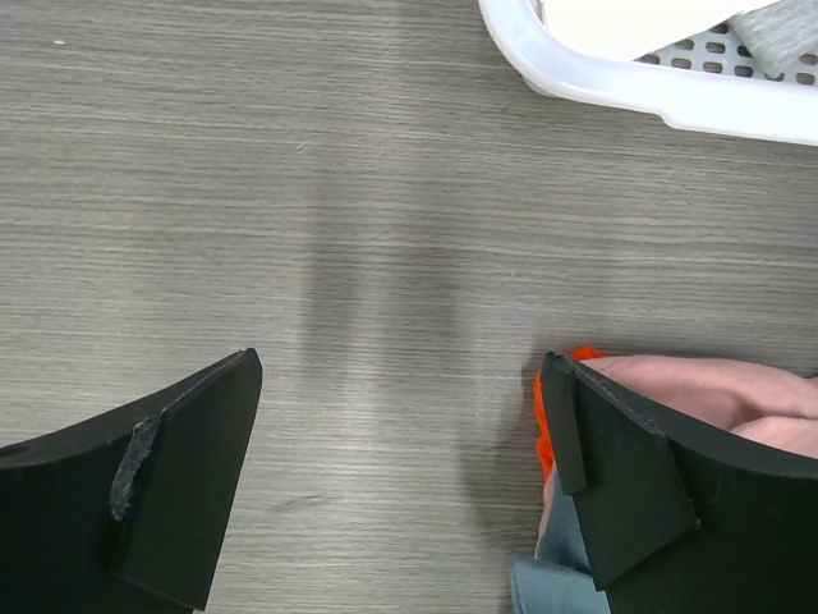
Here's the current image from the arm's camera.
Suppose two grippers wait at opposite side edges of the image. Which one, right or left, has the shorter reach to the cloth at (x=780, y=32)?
Right.

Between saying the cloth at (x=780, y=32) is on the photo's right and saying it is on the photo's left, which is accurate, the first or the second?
The first.

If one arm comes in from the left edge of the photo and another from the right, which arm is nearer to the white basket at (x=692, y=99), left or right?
Right.

